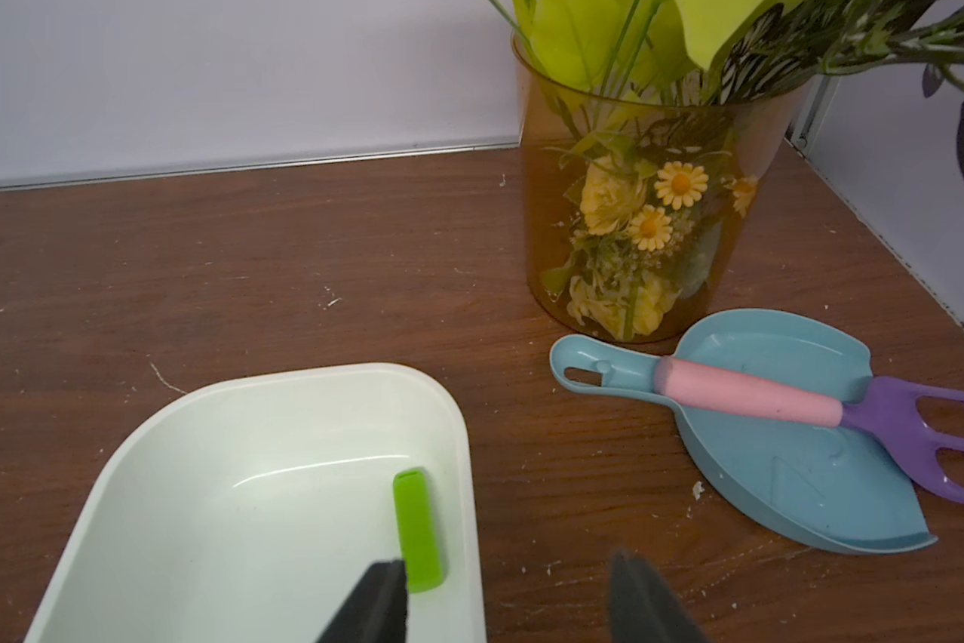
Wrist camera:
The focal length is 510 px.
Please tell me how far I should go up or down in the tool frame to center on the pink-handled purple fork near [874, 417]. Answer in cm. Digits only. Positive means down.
10.1

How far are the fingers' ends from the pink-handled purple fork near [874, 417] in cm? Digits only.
30.2

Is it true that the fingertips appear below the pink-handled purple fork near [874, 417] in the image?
yes

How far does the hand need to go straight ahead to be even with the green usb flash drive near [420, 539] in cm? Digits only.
12.1

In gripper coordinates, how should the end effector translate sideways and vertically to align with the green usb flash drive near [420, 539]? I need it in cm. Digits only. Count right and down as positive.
[-3.6, 13.2]

